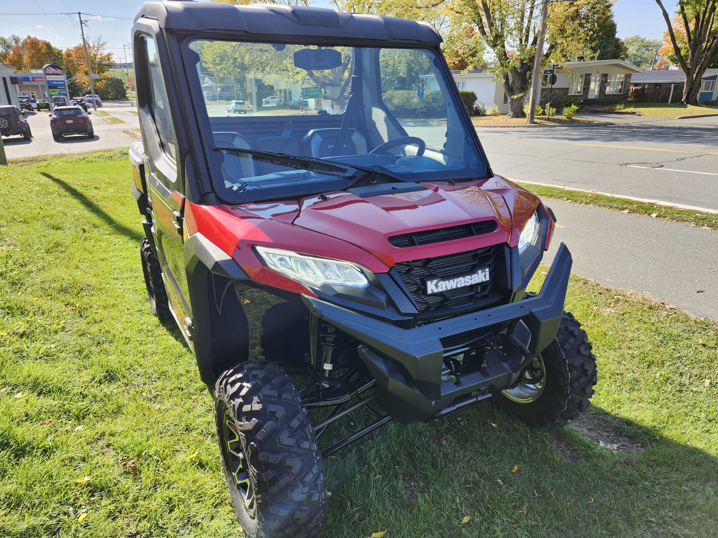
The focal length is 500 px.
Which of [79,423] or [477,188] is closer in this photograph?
[477,188]

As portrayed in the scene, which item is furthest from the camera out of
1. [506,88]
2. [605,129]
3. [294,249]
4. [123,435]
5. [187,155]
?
[506,88]

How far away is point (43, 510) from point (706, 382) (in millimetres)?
4214

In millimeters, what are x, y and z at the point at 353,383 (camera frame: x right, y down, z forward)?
(-31, 591, 2602)

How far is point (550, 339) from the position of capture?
92.9 inches

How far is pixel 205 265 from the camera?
7.48 feet

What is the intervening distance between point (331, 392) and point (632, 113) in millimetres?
37981

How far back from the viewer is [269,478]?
206 cm

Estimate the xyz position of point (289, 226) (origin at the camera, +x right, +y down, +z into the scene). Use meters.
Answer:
(-0.30, -0.19, 2.18)

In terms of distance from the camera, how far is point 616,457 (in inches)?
116

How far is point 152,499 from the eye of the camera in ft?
8.79

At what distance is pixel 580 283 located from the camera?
5.29 metres

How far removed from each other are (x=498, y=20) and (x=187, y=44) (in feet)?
93.2

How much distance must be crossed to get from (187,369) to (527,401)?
99.1 inches

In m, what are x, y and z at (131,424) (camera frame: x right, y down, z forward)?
(-1.47, 1.01, 3.25)

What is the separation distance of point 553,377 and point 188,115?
241 centimetres

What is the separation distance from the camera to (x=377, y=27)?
300 cm

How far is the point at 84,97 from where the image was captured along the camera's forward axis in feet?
201

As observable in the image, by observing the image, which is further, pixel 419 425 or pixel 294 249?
pixel 419 425

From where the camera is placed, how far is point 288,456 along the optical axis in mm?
2062

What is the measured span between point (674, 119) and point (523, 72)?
28.8 feet

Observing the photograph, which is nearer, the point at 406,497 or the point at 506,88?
the point at 406,497

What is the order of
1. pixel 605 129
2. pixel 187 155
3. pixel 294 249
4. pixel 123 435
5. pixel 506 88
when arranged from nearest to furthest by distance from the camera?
pixel 294 249 → pixel 187 155 → pixel 123 435 → pixel 605 129 → pixel 506 88
